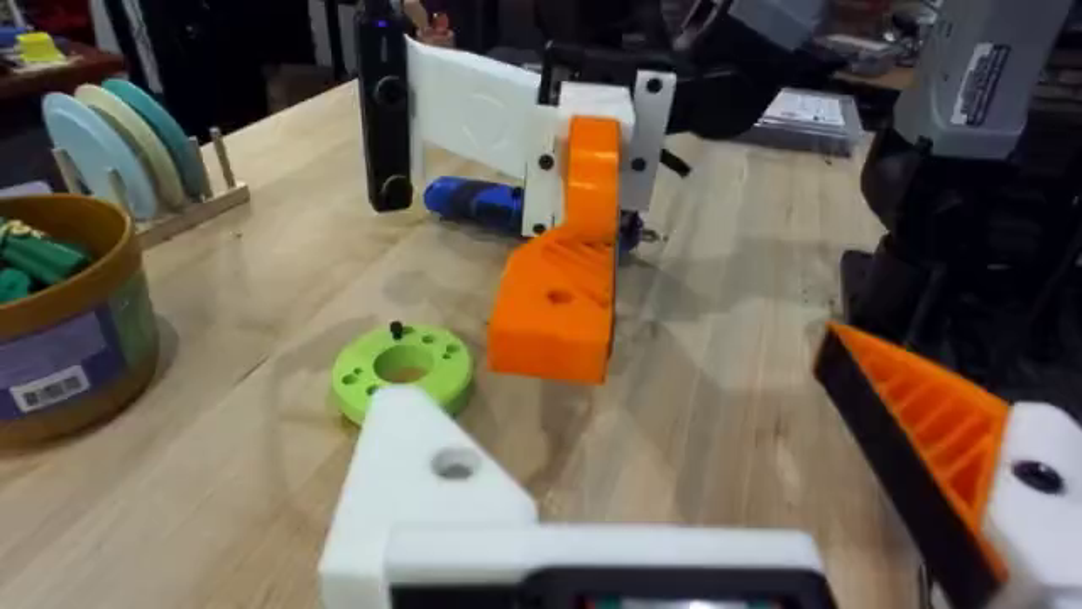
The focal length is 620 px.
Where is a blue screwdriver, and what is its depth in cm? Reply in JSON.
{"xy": [475, 202], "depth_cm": 56.3}
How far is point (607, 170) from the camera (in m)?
0.23
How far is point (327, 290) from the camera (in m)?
0.49
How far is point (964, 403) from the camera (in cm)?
16.2
